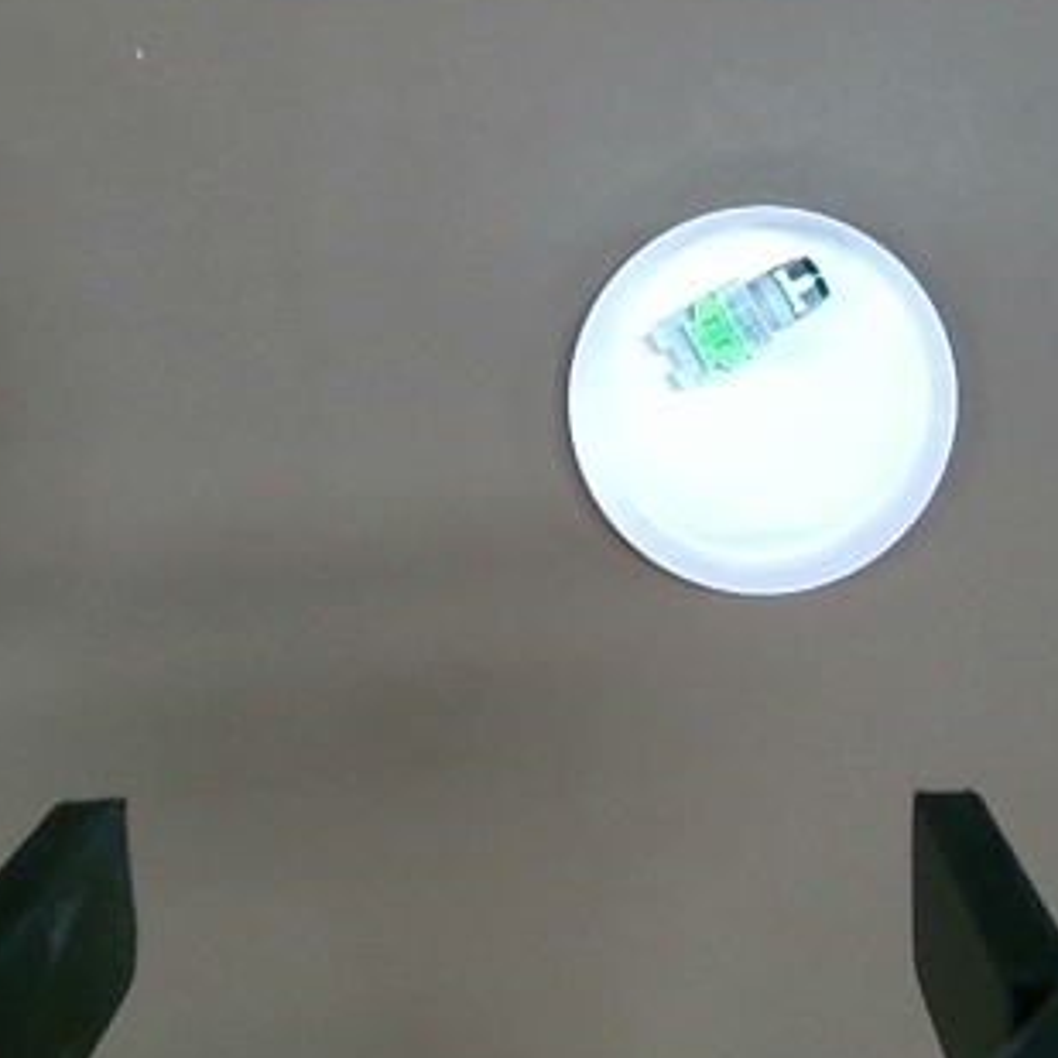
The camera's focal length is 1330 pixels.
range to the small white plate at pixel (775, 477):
25.3in
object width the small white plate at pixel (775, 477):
7.3in
